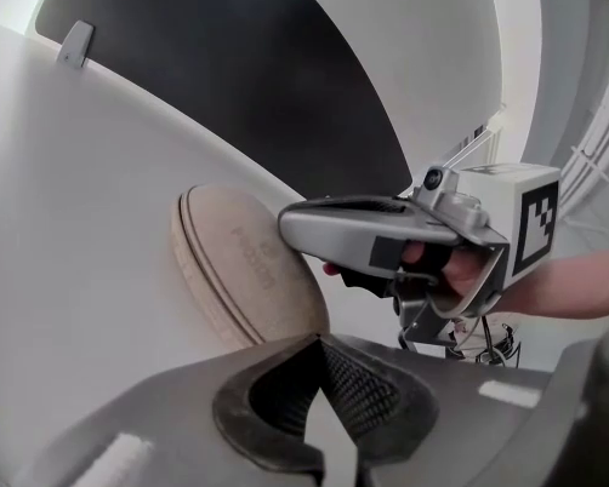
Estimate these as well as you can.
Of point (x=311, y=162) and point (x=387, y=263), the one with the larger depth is point (x=311, y=162).
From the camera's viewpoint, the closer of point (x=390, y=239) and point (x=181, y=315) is point (x=390, y=239).
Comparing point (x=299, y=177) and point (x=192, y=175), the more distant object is point (x=299, y=177).
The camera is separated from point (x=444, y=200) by ten centimetres.
